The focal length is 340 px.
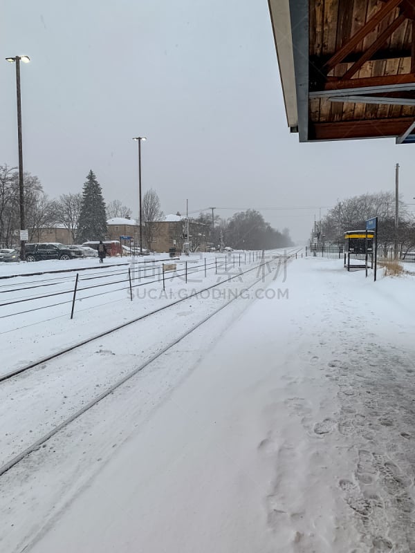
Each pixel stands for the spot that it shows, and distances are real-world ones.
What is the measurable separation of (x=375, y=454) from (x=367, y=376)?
189 cm

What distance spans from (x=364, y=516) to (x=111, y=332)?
5940 millimetres

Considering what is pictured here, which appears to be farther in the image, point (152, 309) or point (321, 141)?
point (152, 309)

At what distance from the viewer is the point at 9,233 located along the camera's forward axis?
156 feet

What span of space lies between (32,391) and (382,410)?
13.9 ft

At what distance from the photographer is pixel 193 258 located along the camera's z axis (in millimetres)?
40469

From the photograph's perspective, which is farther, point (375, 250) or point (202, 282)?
point (202, 282)

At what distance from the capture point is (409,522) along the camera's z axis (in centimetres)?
216

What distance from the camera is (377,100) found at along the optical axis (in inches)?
161

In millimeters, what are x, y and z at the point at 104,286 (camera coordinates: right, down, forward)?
(-4419, 432, 14500)

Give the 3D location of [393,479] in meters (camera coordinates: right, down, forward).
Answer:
(1.41, 1.54, 2.55)

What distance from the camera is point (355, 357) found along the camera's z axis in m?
5.33

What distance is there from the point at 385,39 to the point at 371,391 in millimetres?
3953

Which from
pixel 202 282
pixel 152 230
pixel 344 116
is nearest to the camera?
pixel 344 116

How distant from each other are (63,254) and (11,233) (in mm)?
23088

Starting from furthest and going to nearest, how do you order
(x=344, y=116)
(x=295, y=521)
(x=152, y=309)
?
(x=152, y=309) > (x=344, y=116) > (x=295, y=521)

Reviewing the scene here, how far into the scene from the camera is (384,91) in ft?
12.7

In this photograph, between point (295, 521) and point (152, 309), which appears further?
point (152, 309)

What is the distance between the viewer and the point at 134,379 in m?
4.75

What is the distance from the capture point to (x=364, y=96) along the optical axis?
14.4 feet

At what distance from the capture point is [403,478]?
256 centimetres

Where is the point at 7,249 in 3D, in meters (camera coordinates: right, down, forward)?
(-21.08, -2.80, 35.47)

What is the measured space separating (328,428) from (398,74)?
4.11 m
